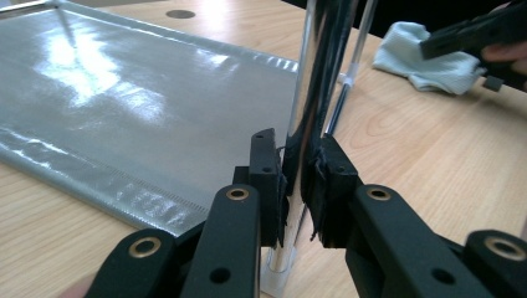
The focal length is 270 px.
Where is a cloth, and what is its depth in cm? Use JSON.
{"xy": [421, 58], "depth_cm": 34.2}
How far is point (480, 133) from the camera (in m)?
0.276
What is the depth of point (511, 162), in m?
0.246
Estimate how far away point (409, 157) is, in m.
0.236
